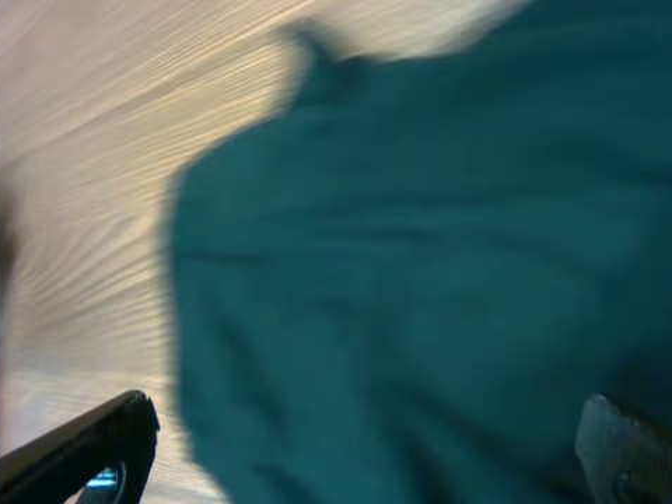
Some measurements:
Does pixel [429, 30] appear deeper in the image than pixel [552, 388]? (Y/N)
Y

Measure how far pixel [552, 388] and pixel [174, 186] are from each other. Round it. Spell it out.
twenty-seven centimetres

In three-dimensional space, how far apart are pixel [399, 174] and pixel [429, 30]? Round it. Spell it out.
seven centimetres

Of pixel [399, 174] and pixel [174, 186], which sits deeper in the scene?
pixel [174, 186]

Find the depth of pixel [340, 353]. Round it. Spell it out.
twenty-four centimetres

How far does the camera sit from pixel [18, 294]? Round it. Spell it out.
forty-five centimetres

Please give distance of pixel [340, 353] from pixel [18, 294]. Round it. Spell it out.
thirty-seven centimetres

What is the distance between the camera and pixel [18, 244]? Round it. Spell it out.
forty-five centimetres

